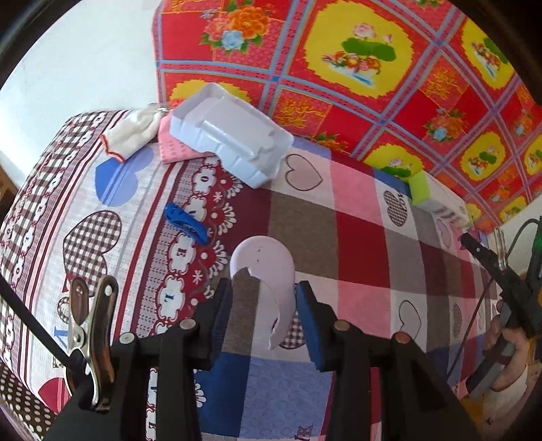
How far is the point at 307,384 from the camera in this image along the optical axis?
138mm

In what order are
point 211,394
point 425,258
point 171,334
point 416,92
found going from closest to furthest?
point 171,334
point 211,394
point 416,92
point 425,258

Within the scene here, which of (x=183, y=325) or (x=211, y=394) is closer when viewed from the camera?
(x=183, y=325)

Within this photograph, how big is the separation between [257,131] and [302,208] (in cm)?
9.1

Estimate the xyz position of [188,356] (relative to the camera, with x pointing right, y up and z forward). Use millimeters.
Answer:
(-29, -49, 66)

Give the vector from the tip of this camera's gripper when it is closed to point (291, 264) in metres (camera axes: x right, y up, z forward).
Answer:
(0.018, 0.012, 0.002)

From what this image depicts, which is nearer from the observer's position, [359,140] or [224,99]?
[224,99]

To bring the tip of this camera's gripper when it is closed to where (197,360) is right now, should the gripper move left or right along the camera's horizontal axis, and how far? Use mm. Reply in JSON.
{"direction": "left", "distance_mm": 26}

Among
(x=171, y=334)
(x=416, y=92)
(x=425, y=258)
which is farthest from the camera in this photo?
(x=425, y=258)

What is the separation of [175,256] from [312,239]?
0.414 ft

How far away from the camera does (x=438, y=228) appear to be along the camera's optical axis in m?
0.266

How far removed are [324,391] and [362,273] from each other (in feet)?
0.405

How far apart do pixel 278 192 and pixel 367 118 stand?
0.514ft

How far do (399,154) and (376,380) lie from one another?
300 millimetres

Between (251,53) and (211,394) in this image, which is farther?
(251,53)

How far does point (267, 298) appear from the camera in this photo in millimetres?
164

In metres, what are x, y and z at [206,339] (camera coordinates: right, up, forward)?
(-0.024, -0.045, 0.075)

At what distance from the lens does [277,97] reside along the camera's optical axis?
0.212m

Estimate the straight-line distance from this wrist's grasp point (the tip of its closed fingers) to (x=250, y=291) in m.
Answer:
0.038

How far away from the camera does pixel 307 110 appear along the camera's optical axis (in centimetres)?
22.4

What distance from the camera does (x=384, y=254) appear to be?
0.212 m

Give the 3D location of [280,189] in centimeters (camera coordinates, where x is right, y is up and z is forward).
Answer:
(1.7, 4.3, 21.4)

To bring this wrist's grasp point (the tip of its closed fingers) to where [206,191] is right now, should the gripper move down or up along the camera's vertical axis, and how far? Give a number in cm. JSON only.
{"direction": "up", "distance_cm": 7.2}

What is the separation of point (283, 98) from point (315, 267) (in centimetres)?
19.5

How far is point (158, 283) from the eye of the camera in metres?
0.148

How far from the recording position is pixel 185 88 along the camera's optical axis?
20.0 centimetres

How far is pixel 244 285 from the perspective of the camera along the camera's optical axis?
0.539 ft
